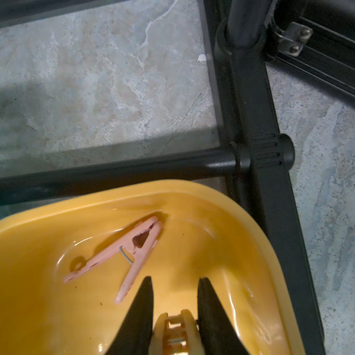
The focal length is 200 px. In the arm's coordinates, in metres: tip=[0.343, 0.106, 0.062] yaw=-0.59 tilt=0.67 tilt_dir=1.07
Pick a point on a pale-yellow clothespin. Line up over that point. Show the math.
Pale-yellow clothespin: pixel (174, 333)
Where the gripper would land: (179, 267)
Gap right in the picture ≈ 0.001 m
Gap up in the picture ≈ -0.009 m
Picture right, in the arm's axes = (cos(yaw), sin(yaw)) = (cos(-0.59), sin(-0.59)) = (0.831, -0.556)
Picture up, in the arm's axes = (-sin(yaw), cos(yaw)) = (0.556, 0.831)
Move = gap right * picture right + gap up * picture up = 0.001 * (0.831, -0.556) + (-0.009) * (0.556, 0.831) = (-0.004, -0.008) m
New position = tip + move = (0.343, 0.106) + (-0.004, -0.008) = (0.339, 0.098) m
Length of the move = sqrt((-0.004)^2 + (-0.008)^2) = 0.009 m
Lined up to begin with (within 0.02 m)? 0.009 < 0.02, so yes
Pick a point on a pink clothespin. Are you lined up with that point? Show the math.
Pink clothespin: pixel (99, 261)
Where the gripper would land: (179, 267)
Gap right in the picture ≈ -0.057 m
Gap up in the picture ≈ 0.003 m
Picture right, in the arm's axes = (cos(yaw), sin(yaw)) = (cos(-0.59), sin(-0.59)) = (0.831, -0.556)
Picture up, in the arm's axes = (-sin(yaw), cos(yaw)) = (0.556, 0.831)
Move = gap right * picture right + gap up * picture up = -0.057 * (0.831, -0.556) + 0.003 * (0.556, 0.831) = (-0.046, 0.034) m
New position = tip + move = (0.343, 0.106) + (-0.046, 0.034) = (0.297, 0.140) m
Length of the move = sqrt((-0.046)^2 + 0.034^2) = 0.057 m
Lined up (within 0.02 m)? 0.057 >= 0.02, so no
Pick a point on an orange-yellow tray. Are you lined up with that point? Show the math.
Orange-yellow tray: pixel (7, 292)
Where the gripper would land: (179, 267)
Gap right in the picture ≈ -0.105 m
Gap up in the picture ≈ -0.011 m
Picture right, in the arm's axes = (cos(yaw), sin(yaw)) = (cos(-0.59), sin(-0.59)) = (0.831, -0.556)
Picture up, in the arm's axes = (-sin(yaw), cos(yaw)) = (0.556, 0.831)
Move = gap right * picture right + gap up * picture up = -0.105 * (0.831, -0.556) + (-0.011) * (0.556, 0.831) = (-0.093, 0.049) m
New position = tip + move = (0.343, 0.106) + (-0.093, 0.049) = (0.250, 0.155) m
Length of the move = sqrt((-0.093)^2 + 0.049^2) = 0.105 m
Lined up (within 0.02 m)? 0.105 >= 0.02, so no
